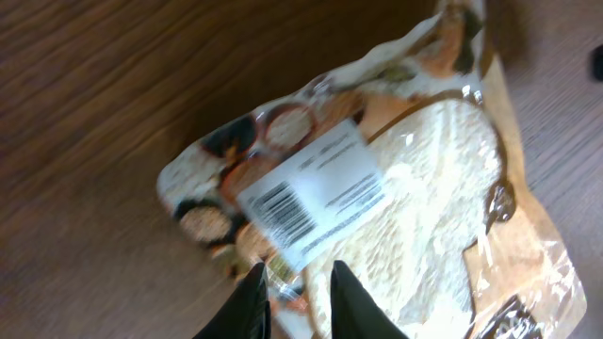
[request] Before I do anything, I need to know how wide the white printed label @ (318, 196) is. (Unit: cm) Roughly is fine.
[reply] 5 cm.
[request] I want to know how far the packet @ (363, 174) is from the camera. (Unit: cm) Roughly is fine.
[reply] 12 cm.
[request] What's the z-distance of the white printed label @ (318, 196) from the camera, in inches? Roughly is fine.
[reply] 5 in.
